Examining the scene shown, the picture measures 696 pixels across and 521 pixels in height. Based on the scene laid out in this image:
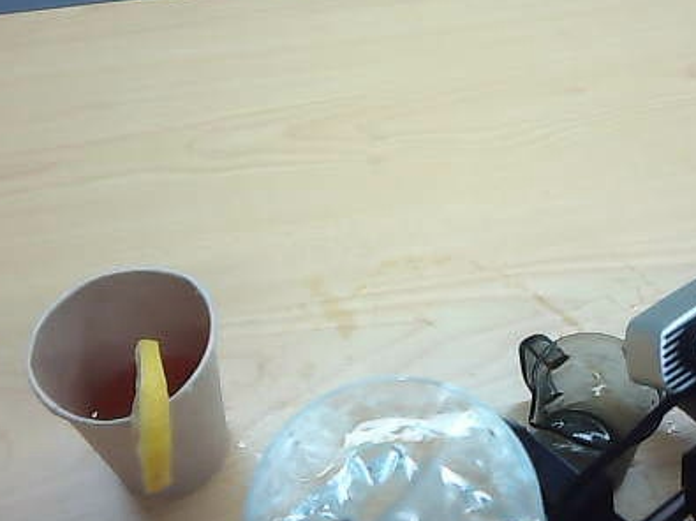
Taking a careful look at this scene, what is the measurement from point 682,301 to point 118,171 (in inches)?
15.08

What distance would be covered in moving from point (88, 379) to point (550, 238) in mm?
270

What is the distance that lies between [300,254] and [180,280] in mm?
135

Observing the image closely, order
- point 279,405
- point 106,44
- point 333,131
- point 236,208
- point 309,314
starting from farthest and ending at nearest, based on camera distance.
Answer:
point 106,44, point 333,131, point 236,208, point 309,314, point 279,405

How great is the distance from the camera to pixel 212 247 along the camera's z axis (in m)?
0.494

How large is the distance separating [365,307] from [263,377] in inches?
2.73

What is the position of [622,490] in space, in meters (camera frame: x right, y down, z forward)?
(0.132, 0.111, 0.377)

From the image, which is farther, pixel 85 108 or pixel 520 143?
pixel 85 108

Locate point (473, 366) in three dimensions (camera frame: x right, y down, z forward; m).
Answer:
(0.067, 0.058, 0.428)

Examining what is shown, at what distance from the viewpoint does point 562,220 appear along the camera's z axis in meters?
0.492

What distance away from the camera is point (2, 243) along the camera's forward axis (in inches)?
19.88

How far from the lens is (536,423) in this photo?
0.381m

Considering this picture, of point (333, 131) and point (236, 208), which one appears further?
point (333, 131)

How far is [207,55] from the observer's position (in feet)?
2.033

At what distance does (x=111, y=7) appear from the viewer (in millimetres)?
666

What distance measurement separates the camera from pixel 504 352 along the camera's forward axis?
0.432 metres

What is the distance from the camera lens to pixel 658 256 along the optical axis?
1.539 feet

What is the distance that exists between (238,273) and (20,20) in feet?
1.079

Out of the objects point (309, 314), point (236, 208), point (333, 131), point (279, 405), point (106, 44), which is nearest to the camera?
point (279, 405)

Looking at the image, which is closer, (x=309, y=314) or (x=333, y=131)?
(x=309, y=314)

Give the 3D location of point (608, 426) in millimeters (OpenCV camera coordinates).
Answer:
(118, 76, 355)

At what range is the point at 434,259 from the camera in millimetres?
477

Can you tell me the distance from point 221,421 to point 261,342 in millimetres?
73
